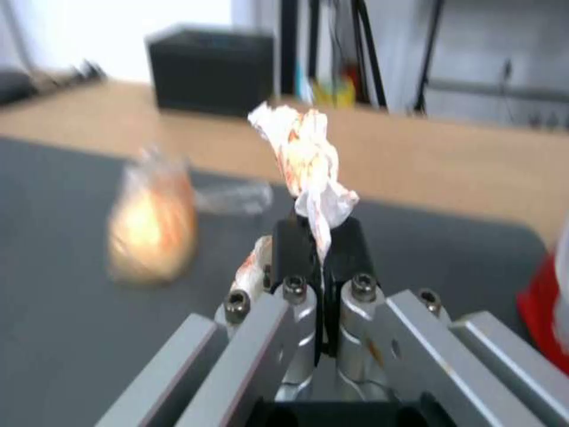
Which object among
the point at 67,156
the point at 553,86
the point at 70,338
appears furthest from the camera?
the point at 553,86

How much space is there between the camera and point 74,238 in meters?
0.327

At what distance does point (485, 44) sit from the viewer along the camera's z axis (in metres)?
2.228

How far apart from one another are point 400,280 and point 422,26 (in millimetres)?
2490

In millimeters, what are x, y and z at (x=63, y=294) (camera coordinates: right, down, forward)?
(-214, 60, 272)

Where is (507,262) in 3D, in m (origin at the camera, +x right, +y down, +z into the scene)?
(0.237, 0.041, 0.305)

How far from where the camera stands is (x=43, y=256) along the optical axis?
30.6 centimetres

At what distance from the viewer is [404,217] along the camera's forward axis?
35.8 centimetres

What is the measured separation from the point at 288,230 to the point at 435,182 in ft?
1.228

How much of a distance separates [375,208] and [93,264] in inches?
13.00

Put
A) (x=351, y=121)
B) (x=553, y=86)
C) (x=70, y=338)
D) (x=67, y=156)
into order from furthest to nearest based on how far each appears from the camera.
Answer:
(x=553, y=86), (x=351, y=121), (x=67, y=156), (x=70, y=338)

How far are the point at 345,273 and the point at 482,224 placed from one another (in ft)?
1.086

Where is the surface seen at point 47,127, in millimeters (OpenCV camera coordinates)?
(-453, -121, 540)

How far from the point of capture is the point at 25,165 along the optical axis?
17.28 inches

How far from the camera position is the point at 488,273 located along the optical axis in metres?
0.294

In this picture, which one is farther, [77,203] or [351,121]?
[351,121]

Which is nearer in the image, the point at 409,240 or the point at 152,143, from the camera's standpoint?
the point at 409,240

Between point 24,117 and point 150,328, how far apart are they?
0.560 metres

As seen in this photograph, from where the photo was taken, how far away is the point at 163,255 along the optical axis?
0.251 m

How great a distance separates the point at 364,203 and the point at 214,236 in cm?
19.3

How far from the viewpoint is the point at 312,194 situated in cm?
11.7

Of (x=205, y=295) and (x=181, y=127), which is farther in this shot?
(x=181, y=127)

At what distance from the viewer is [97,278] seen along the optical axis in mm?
287
